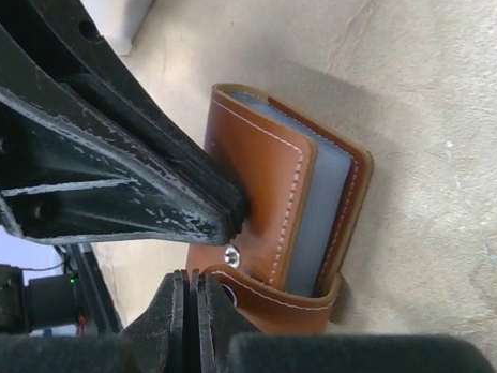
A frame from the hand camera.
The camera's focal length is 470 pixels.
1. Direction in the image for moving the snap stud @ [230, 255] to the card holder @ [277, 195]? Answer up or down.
up
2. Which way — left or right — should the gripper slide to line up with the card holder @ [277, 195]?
right
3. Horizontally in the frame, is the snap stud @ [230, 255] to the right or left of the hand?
right
